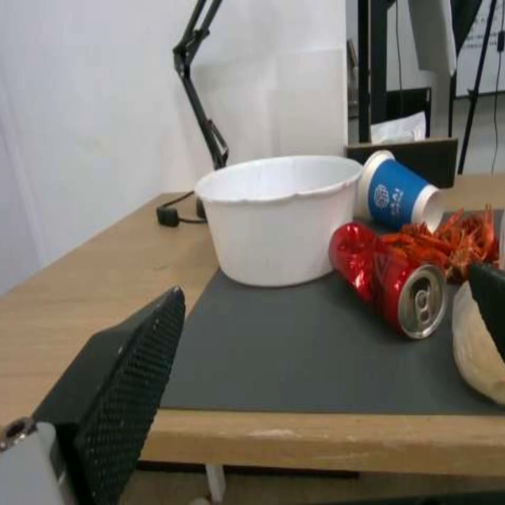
- Guess how far the blue paper cup is from the lens. Measure in cm. No need to be exact.
- roughly 51 centimeters
- What's the actual width across the can seen at x=404, y=290, in cm? No need to be exact.
- roughly 6 centimeters
- The can seen at x=404, y=290, length end to end, in cm? No need to be exact.
- roughly 13 centimeters
- In this picture, how far from the camera is the can seen at x=404, y=290, in cm? No need to be exact.
- roughly 30 centimeters
